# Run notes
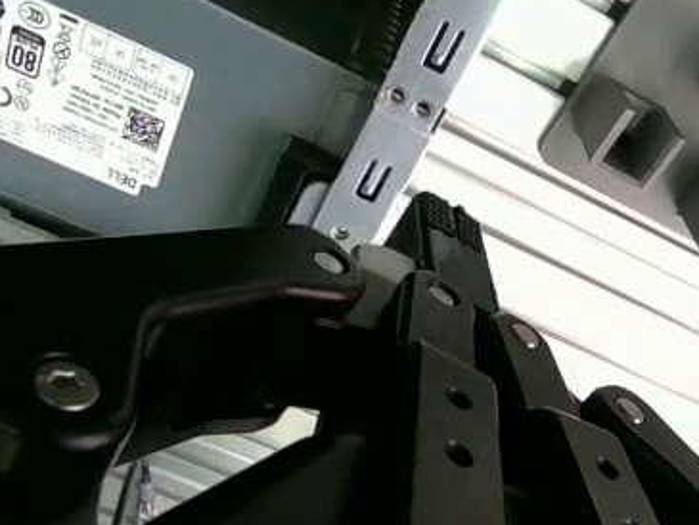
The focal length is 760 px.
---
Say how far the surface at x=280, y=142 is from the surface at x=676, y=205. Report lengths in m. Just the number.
0.242

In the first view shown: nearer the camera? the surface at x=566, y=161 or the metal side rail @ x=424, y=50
metal side rail @ x=424, y=50

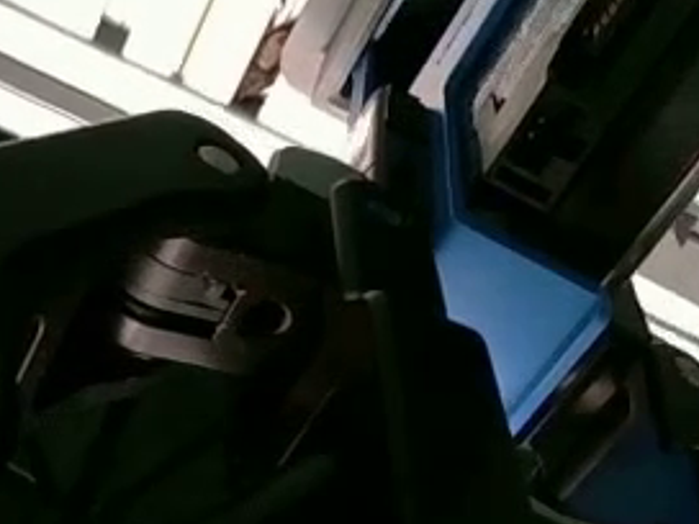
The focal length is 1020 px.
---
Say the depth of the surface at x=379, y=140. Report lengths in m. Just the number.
0.142

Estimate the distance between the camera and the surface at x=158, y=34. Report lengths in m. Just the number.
0.275

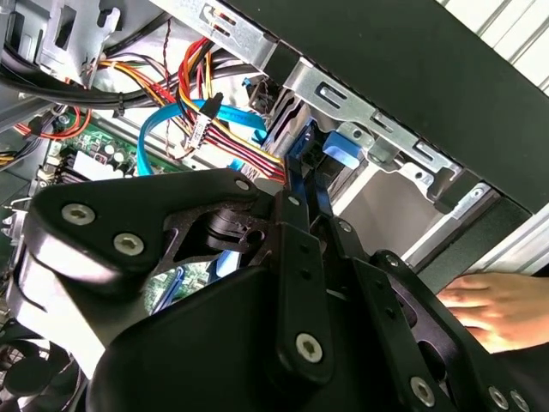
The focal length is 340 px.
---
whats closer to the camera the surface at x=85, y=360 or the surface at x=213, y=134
surface at x=85, y=360

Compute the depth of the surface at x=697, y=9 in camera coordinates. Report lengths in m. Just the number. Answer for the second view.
0.118

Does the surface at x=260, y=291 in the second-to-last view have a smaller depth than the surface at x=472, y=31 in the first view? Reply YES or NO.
YES

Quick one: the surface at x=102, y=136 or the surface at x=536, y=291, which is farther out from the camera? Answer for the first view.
surface at x=536, y=291

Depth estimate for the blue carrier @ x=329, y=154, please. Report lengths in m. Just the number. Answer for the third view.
0.147

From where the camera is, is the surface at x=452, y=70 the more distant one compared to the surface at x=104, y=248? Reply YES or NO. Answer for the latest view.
YES

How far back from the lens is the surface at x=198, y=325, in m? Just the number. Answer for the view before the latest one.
0.108

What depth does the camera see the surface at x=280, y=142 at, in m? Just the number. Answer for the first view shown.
0.208

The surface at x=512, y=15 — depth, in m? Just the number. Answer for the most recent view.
0.263

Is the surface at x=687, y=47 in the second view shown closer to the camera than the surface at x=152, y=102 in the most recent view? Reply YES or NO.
YES

